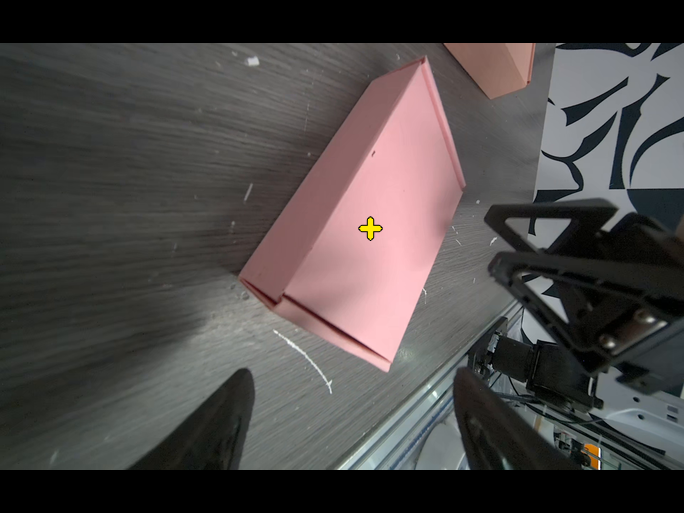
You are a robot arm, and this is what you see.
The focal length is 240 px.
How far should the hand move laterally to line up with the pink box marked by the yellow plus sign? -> For the pink box marked by the yellow plus sign: 1.2 centimeters right.
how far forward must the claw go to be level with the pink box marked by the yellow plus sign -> Approximately 5.7 centimeters.
